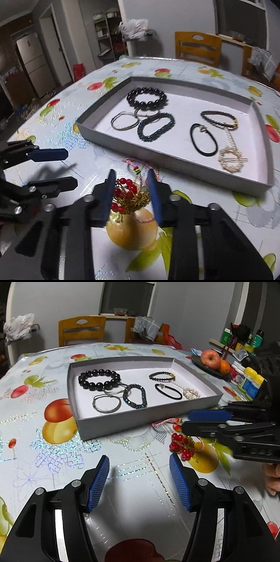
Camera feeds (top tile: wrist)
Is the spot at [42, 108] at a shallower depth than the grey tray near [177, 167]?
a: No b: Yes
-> a
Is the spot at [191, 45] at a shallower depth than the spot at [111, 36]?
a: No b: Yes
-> b
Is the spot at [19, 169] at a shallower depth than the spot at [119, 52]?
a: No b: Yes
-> b
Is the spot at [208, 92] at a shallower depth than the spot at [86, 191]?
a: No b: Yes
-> a
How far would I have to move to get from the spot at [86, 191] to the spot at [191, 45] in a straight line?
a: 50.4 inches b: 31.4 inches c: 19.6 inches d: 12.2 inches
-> a
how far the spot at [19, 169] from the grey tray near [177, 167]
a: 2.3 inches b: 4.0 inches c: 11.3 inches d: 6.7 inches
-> c
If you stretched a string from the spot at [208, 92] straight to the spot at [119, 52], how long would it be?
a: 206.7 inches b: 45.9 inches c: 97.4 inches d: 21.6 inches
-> c
